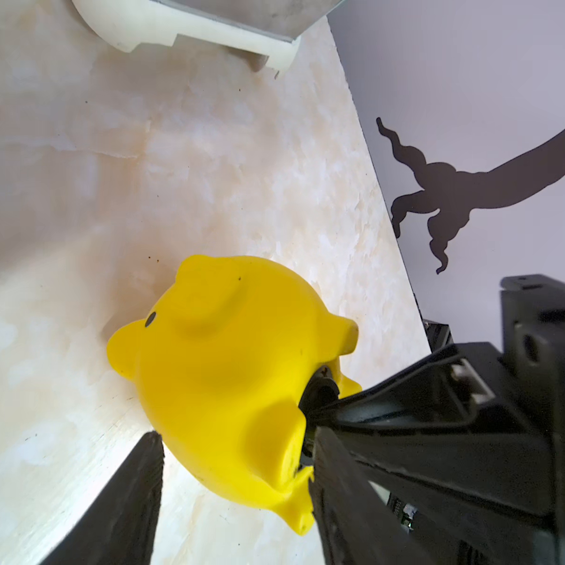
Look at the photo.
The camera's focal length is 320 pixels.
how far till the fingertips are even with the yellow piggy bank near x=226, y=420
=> 18 mm ahead.
